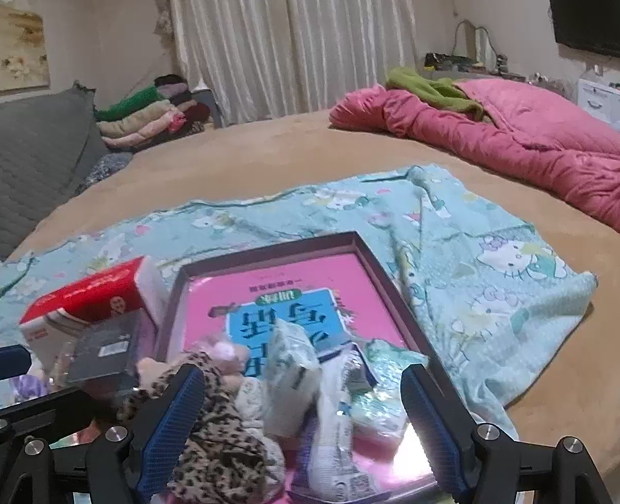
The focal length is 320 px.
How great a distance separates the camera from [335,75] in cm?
264.3

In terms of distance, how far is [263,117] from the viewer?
270.1 cm

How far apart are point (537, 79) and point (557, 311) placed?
2.528m

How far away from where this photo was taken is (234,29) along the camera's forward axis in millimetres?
2208

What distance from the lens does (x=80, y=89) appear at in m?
1.397

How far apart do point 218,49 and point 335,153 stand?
224.7 cm

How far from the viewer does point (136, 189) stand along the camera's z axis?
866 mm

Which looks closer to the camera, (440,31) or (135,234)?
(135,234)

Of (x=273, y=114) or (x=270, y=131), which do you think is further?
(x=273, y=114)

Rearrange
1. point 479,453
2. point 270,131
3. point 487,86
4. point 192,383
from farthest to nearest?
point 270,131 → point 487,86 → point 192,383 → point 479,453

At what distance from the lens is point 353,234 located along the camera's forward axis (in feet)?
1.291

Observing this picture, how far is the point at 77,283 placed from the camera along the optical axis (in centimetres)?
28.9

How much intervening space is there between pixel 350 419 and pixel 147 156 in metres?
1.593

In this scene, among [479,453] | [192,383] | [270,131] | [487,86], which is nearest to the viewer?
[479,453]

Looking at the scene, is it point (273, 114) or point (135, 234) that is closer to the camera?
point (135, 234)

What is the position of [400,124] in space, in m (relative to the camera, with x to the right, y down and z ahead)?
(0.284, -0.406, 0.916)

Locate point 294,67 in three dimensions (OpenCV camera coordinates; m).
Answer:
(-0.131, -1.681, 2.519)

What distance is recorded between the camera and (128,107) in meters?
1.602

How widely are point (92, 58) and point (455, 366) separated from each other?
308.2cm

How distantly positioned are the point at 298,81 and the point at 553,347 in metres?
2.909

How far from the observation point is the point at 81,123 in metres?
1.315

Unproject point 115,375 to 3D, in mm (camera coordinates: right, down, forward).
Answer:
(-150, 91, 196)

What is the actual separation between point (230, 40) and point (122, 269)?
2764 mm
